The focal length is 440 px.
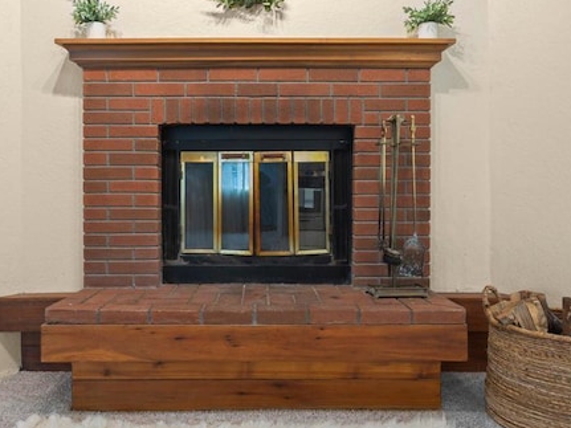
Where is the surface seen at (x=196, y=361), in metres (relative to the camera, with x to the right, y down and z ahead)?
(-0.32, 0.52, 1.60)

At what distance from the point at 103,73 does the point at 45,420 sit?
4.52ft

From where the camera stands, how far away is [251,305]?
1.66 metres

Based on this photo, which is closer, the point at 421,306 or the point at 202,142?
the point at 421,306

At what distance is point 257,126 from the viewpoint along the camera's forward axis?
202cm

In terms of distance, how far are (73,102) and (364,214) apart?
141 centimetres

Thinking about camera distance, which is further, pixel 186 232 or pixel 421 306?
pixel 186 232

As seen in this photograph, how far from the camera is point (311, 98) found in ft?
6.38

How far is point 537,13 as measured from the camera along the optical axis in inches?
74.9

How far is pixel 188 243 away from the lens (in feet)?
6.79

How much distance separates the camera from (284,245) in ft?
6.83

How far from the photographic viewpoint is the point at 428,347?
165 cm

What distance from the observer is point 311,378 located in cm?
164

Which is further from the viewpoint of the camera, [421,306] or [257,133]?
[257,133]

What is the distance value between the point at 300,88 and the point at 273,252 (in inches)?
29.9

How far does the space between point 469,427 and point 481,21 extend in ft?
5.48

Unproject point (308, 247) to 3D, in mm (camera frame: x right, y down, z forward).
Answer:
(103, 152, 2094)

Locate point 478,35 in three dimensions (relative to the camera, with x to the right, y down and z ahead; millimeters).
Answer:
(873, -812, 2003)

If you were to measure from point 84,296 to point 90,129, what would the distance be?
720 mm

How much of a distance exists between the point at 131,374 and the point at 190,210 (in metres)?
0.77

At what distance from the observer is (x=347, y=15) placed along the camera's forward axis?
1963 mm
